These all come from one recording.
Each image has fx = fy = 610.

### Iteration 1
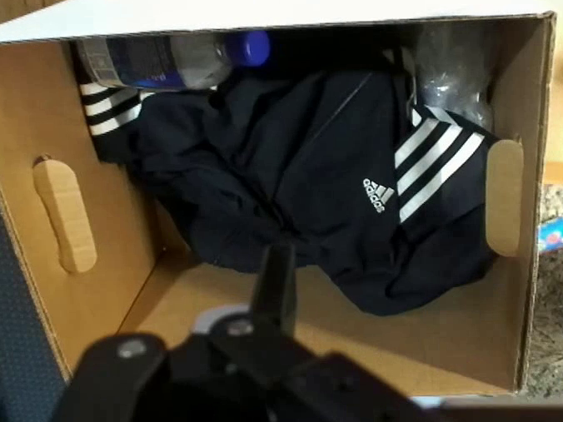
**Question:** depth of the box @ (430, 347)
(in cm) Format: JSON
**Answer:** {"result_cm": 56.1}


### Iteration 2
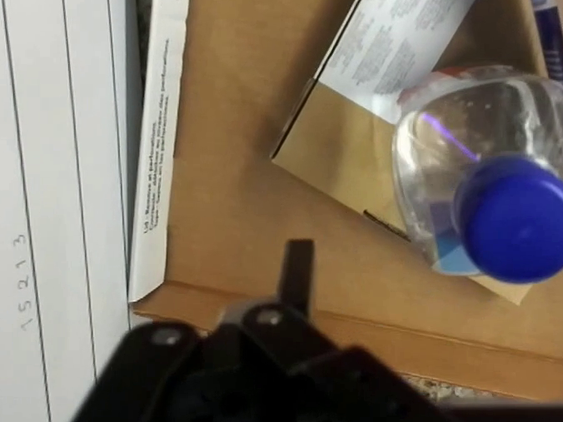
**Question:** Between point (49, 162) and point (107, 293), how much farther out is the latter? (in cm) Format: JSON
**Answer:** {"result_cm": 5.8}

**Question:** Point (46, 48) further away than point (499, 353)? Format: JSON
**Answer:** {"result": false}

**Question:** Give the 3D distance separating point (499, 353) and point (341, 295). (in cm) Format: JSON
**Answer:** {"result_cm": 10.3}

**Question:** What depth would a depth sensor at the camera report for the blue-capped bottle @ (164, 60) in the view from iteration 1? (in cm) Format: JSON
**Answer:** {"result_cm": 49.1}


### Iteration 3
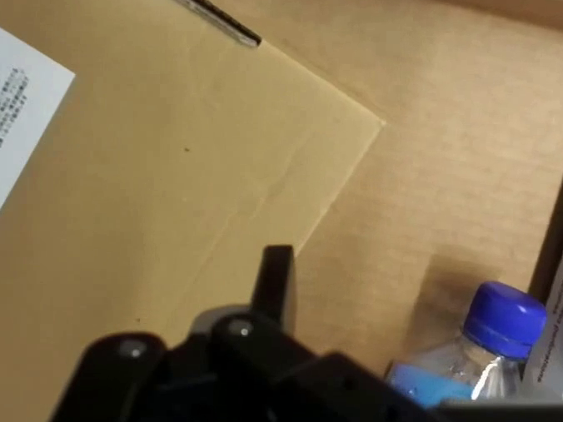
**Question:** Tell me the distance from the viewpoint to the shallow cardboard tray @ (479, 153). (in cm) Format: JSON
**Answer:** {"result_cm": 26.6}

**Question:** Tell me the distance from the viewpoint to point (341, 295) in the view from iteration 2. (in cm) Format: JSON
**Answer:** {"result_cm": 37.8}

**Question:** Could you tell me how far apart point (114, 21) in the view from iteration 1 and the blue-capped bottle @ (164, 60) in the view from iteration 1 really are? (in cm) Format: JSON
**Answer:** {"result_cm": 6.1}

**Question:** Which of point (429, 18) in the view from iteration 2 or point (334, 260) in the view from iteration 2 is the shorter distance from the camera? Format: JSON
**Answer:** {"result": "point (429, 18) in the view from iteration 2"}

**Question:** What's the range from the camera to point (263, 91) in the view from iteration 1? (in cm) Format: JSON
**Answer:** {"result_cm": 52.2}

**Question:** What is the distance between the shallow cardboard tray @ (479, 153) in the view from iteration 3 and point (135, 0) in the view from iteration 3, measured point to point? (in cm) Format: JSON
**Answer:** {"result_cm": 15.6}

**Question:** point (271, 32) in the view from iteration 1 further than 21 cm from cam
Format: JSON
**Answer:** {"result": true}

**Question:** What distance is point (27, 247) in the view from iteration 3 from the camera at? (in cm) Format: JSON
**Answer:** {"result_cm": 26.3}

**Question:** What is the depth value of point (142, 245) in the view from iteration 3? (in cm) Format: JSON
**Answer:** {"result_cm": 26.0}

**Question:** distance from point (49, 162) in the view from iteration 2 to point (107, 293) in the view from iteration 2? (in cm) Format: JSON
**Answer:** {"result_cm": 8.9}

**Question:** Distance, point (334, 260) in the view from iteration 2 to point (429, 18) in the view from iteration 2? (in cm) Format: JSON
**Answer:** {"result_cm": 15.2}

